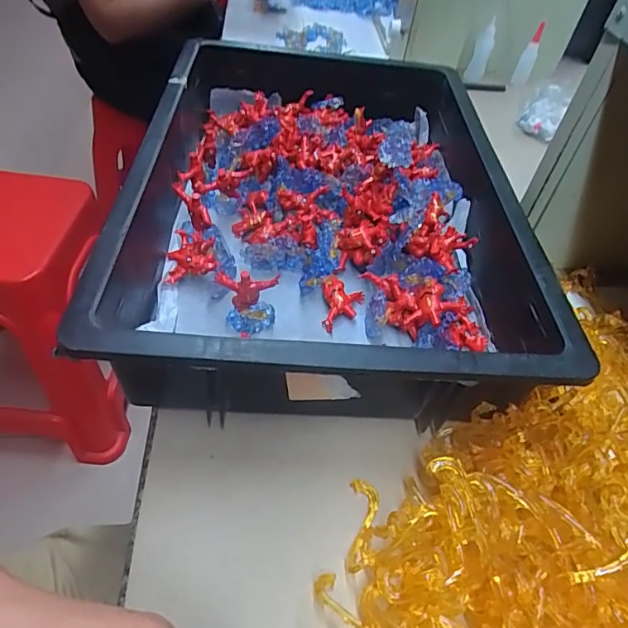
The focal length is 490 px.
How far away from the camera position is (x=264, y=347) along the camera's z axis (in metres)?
0.27

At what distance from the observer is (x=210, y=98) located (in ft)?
1.90

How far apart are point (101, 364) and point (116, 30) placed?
0.74m

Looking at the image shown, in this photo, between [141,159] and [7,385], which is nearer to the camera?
[141,159]

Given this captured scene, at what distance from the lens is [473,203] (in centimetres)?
45.5

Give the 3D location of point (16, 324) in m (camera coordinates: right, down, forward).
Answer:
(-0.491, 0.018, 0.818)

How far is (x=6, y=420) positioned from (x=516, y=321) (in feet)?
3.27

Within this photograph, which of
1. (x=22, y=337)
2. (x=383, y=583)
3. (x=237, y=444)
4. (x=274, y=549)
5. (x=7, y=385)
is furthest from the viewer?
(x=7, y=385)

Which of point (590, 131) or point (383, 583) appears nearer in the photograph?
point (383, 583)

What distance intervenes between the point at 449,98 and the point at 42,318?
0.69 m

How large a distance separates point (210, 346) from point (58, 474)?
0.99 metres

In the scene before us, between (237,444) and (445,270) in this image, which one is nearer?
(237,444)

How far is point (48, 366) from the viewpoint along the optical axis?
88.7cm

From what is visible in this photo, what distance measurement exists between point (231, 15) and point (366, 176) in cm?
48.0

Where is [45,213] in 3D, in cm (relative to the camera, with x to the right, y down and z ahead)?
(-59.3, -22.1, 109.2)

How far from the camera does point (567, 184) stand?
401 millimetres

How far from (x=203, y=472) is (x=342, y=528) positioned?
0.09 m

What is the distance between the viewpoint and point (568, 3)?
730mm

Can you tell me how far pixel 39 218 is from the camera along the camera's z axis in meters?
1.11

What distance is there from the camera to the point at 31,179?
1.01 m

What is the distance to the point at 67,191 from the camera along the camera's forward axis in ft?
3.30

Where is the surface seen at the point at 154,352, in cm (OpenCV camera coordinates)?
(-8.5, 2.0, 26.3)

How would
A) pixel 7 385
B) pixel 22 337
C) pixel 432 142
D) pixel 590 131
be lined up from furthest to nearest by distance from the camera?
pixel 7 385 → pixel 22 337 → pixel 432 142 → pixel 590 131
